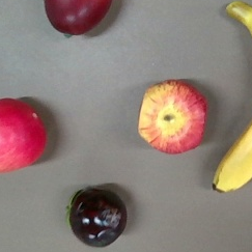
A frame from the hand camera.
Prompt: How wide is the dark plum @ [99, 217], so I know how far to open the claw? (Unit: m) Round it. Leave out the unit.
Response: 0.06

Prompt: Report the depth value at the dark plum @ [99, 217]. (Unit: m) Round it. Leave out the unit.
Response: 0.40

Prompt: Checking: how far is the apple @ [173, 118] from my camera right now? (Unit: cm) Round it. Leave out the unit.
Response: 37

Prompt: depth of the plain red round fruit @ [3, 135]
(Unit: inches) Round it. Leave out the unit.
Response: 15

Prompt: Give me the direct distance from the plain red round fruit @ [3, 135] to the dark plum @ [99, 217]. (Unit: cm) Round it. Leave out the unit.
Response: 12

